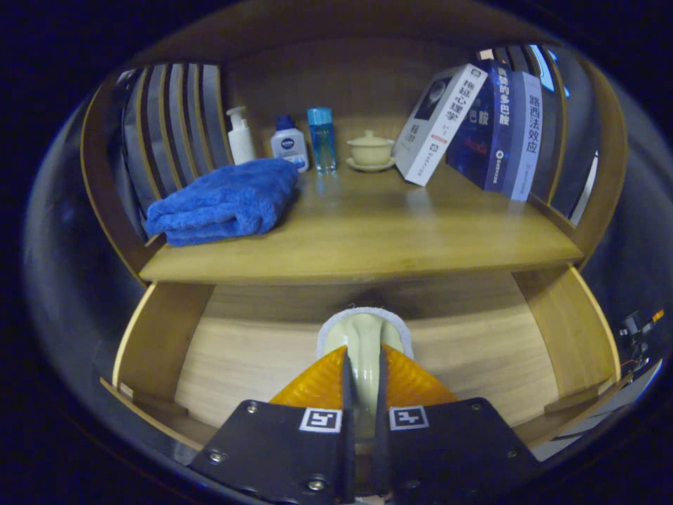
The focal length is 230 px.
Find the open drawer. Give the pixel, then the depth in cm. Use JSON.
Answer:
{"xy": [261, 358], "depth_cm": 24.2}

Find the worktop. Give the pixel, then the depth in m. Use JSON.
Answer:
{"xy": [374, 238], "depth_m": 0.217}

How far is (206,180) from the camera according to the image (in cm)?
27.2

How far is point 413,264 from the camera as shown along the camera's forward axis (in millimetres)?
181

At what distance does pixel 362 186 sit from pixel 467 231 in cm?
17.5

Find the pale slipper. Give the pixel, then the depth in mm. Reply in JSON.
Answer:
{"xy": [364, 336], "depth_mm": 136}

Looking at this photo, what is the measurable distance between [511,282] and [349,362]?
313mm

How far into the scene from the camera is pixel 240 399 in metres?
0.194

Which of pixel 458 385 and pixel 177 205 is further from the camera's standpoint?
pixel 177 205

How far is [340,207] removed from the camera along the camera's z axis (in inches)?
10.84

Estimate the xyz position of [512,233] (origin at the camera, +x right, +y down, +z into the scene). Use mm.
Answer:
(195, -28, 201)

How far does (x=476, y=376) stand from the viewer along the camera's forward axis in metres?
0.181

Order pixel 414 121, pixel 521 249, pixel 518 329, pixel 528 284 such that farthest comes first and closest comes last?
pixel 414 121 > pixel 528 284 > pixel 518 329 > pixel 521 249

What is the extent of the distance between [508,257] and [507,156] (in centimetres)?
19.9

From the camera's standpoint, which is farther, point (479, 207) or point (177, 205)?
point (479, 207)

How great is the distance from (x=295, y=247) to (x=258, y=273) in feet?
0.152

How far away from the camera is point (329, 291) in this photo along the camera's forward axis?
319 mm

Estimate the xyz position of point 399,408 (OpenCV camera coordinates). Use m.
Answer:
(0.021, 0.065, 0.063)

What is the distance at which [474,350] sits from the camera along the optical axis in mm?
210

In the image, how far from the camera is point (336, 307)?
0.294m
